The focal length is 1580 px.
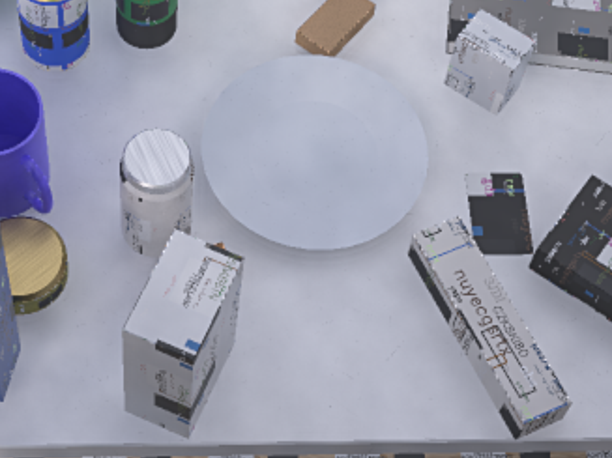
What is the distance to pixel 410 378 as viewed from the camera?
1.40 m

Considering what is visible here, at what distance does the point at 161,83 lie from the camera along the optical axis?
4.984ft

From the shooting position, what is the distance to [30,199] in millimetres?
1413

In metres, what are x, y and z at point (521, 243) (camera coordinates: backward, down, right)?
(-1.469, 0.013, 0.197)

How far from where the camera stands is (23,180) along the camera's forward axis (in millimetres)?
1392

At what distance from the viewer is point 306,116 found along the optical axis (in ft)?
4.96

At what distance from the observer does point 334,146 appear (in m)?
1.50

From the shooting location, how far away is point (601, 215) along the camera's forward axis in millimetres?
1446

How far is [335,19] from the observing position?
5.071 ft

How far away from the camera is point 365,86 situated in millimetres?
1522
